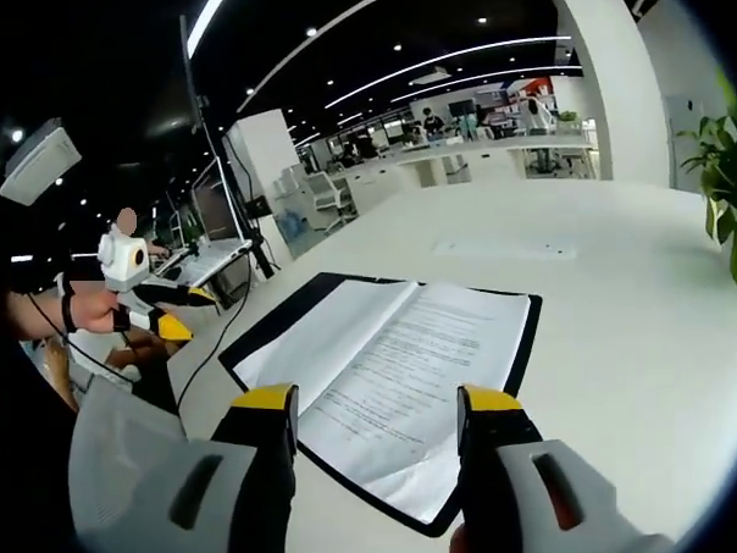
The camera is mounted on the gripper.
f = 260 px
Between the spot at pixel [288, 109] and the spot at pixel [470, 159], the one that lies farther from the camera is the spot at pixel [288, 109].
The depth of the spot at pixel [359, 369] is 300 millimetres.
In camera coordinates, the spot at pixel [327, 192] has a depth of 3257 millimetres.
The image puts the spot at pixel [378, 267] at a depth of 549 millimetres.
